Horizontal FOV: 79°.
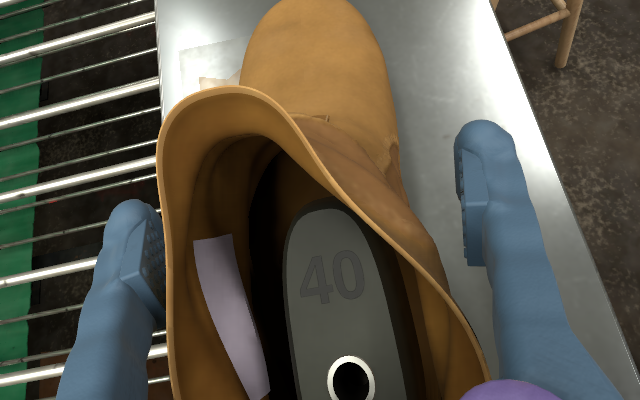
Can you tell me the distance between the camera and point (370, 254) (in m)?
0.119

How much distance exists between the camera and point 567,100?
1.006 meters

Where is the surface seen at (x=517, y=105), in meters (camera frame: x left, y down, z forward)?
(-0.125, -0.060, 0.245)

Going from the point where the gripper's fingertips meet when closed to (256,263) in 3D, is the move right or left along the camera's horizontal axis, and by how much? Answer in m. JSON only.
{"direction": "left", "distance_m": 0.022}

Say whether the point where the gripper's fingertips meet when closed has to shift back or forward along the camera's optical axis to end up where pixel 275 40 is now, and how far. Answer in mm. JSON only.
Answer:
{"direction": "forward", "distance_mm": 82}

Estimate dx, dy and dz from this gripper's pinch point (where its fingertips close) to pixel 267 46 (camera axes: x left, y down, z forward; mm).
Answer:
(25, -85, 83)

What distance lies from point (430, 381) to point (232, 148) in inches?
4.25

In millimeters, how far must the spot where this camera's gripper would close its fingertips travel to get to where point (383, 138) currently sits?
54

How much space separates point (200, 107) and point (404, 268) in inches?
3.92

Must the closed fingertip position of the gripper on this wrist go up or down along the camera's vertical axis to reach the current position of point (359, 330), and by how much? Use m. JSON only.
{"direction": "down", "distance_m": 0.040}

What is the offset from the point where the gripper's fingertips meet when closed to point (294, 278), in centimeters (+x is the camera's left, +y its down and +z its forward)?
(0.3, 2.6, -1.5)

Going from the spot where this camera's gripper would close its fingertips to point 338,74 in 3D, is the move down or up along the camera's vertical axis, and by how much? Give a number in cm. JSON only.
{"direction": "up", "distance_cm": 6.0}

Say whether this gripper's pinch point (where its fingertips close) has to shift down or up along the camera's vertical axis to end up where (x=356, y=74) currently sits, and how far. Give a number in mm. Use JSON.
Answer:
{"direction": "up", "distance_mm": 61}

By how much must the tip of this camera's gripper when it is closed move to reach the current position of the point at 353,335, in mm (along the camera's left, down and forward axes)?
(-15, 41, -23)

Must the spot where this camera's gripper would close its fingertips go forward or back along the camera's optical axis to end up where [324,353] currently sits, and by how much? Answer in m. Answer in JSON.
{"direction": "back", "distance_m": 0.023}

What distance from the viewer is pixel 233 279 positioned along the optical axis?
12.0 centimetres

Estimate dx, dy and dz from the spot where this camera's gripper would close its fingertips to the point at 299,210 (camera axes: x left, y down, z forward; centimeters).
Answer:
(0.4, 0.6, 2.5)

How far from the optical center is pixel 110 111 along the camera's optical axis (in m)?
1.237

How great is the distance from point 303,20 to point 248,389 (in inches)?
7.57

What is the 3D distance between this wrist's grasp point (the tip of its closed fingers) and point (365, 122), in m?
0.053
